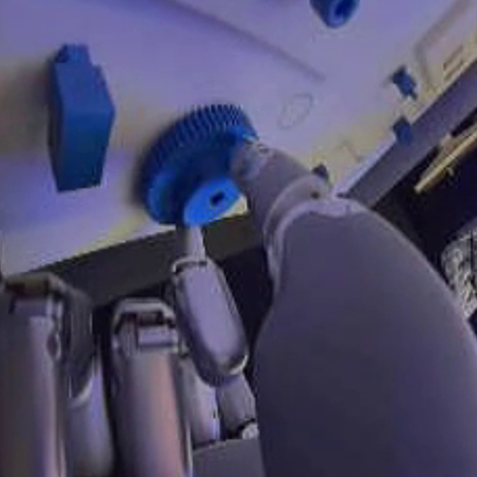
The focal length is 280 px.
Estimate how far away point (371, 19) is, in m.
0.116
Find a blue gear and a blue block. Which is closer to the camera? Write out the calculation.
Blue gear: pixel (187, 178), depth: about 12.4 cm
Blue block: pixel (82, 114), depth: about 5.1 cm
Compare the depths: 5.1 < 12.4
Answer: blue block
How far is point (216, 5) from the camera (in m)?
0.073
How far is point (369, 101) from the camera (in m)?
0.199
